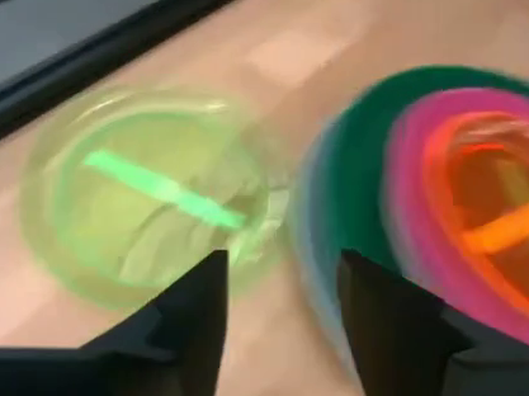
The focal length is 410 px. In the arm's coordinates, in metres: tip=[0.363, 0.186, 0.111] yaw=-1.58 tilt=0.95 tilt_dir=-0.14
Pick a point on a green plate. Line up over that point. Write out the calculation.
Green plate: at (145, 198)
Spot straight below the gripper: (223, 360)
Error right in the picture: about -0.050 m
Error up in the picture: about 0.090 m
Picture right, in the arm's axes = (cos(yaw), sin(yaw)) = (cos(-1.58), sin(-1.58)) = (-0.009, -1.000)
Picture up, in the arm's axes = (-sin(yaw), cos(yaw)) = (1.000, -0.009)
Move = error right * picture right + error up * picture up = -0.050 * (-0.009, -1.000) + 0.090 * (1.000, -0.009) = (0.090, 0.049) m
New position = tip + move = (0.363, 0.186) + (0.090, 0.049) = (0.453, 0.235) m
Length of the move = sqrt(0.090^2 + 0.049^2) = 0.102 m
Already lined up (within 0.02 m)? 0.102 >= 0.02, so no
